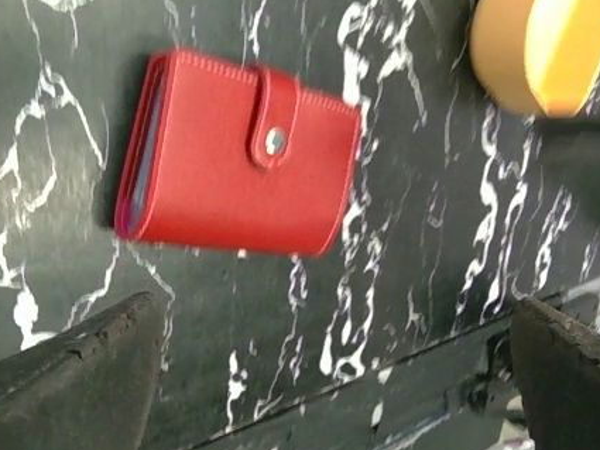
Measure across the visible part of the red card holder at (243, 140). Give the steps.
Actual size ≈ 7.6 cm
Edges: (221, 246), (260, 67)
Apparent size = sqrt((260 - 221)^2 + (246 - 67)^2) = 183 px
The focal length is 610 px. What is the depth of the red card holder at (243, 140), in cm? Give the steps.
Depth = focal length * actual size / apparent size = 610 * 7.6 / 183 = 25.3 cm
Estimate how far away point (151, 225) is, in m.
0.229
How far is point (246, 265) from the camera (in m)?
0.295
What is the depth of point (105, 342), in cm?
11.0
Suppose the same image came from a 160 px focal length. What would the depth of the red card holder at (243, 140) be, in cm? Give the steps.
Depth = focal length * actual size / apparent size = 160 * 7.6 / 183 = 6.6 cm
